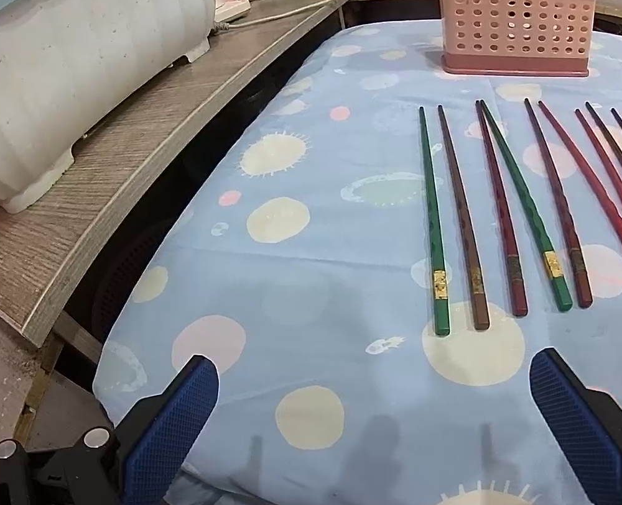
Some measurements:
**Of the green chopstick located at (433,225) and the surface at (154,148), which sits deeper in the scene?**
Probably the surface at (154,148).

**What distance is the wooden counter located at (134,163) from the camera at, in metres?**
About 0.271 metres from the camera.

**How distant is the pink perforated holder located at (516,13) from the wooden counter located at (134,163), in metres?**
They're about 0.400 metres apart.

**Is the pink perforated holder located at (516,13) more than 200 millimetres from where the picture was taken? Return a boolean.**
true

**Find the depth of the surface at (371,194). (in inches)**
Estimated at 10.9 inches.

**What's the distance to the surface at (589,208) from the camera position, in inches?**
Looks like 8.4 inches.

